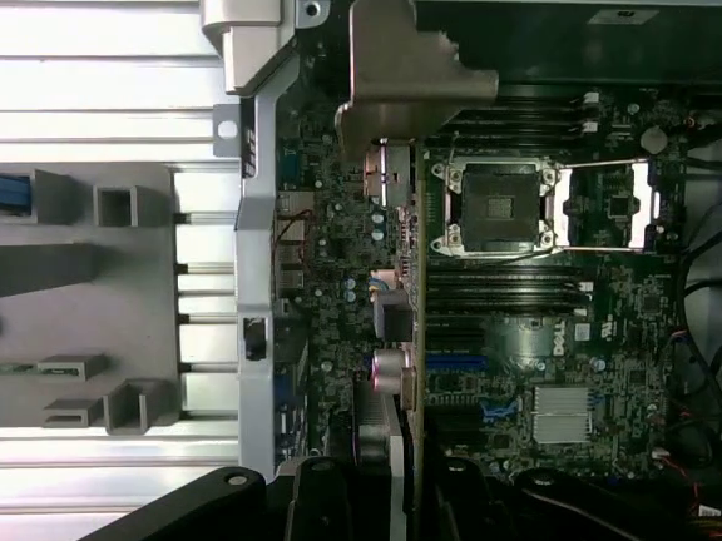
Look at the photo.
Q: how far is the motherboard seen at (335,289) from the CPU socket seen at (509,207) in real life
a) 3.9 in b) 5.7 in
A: b)
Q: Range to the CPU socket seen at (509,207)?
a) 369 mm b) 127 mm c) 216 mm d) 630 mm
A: a)
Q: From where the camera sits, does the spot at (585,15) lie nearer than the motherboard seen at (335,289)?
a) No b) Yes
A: b)
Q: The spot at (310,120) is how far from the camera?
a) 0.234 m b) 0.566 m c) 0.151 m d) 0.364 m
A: d)
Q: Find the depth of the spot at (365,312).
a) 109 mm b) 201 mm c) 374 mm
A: c)
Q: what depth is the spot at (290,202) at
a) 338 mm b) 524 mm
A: a)
